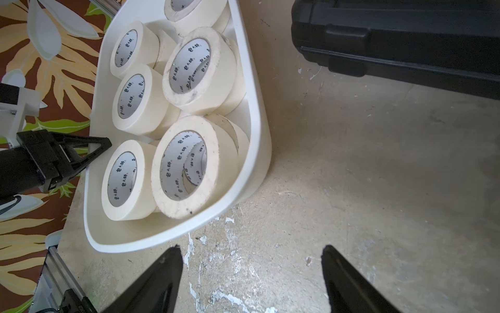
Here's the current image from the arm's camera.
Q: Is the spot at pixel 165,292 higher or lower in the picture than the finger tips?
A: lower
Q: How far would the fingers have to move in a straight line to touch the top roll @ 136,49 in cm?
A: about 36.3 centimeters
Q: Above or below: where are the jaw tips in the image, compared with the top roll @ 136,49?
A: below
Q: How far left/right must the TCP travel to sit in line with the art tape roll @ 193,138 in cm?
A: 6.8 centimeters to the left
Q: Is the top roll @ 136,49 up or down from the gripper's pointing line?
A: up
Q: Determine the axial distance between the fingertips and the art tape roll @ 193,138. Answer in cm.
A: about 13.3 centimeters
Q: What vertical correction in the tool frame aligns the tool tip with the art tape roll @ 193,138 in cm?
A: 1.2 centimeters up
